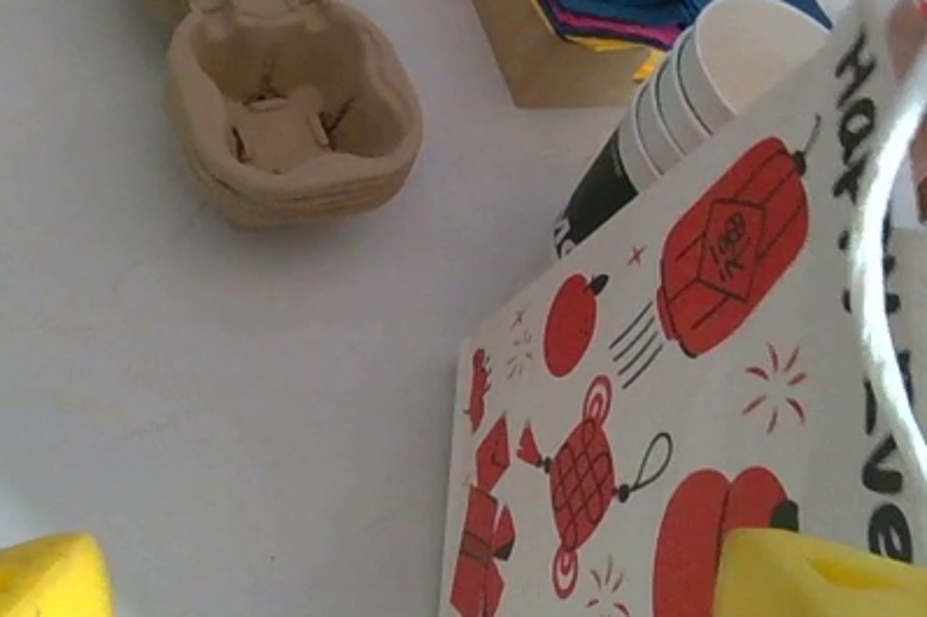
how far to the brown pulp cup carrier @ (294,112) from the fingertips 36.4 centimeters
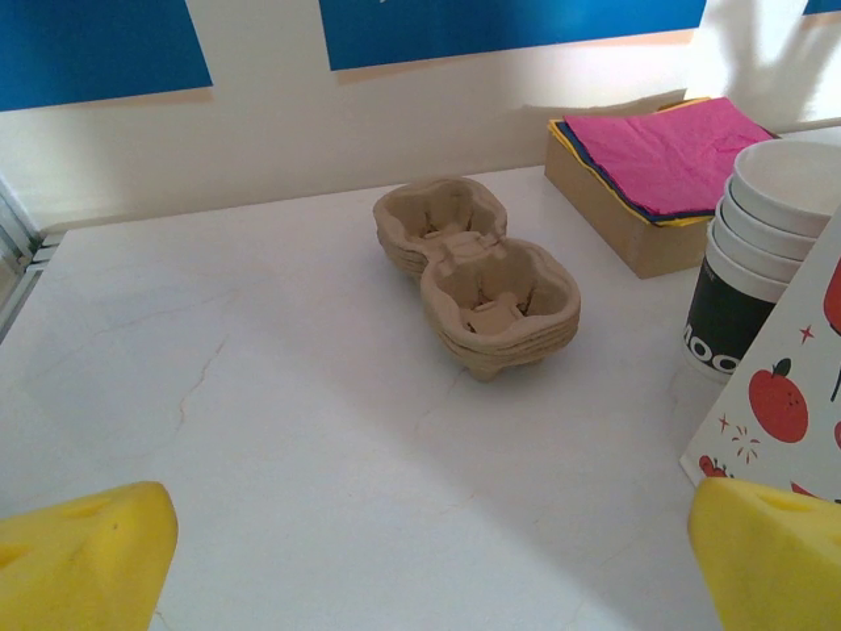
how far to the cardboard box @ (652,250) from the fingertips 42.2 centimeters
